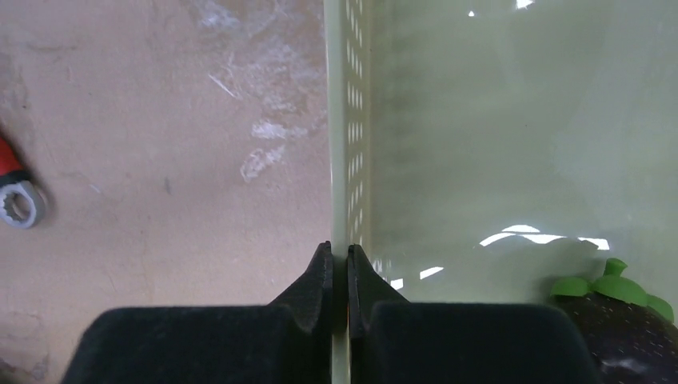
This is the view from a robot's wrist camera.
Would you say the point at x=602, y=309 sits under 10 centimetres away from the camera?
no
Need the farther of the point at x=484, y=142 and the point at x=33, y=199 from the camera. Tell me briefly.
The point at x=33, y=199 is the farther one.
How far does the camera sit from the point at x=327, y=134 (centimetres)? Tell me briefly.
Somewhere near 20 centimetres.
Depth to the point at x=197, y=102, please. (in centimetres) Tell me briefly.
The point at x=197, y=102 sits about 21 centimetres away.
what depth is the point at x=201, y=98 at
(in centimetres) Tell me briefly.
Depth: 21 centimetres.
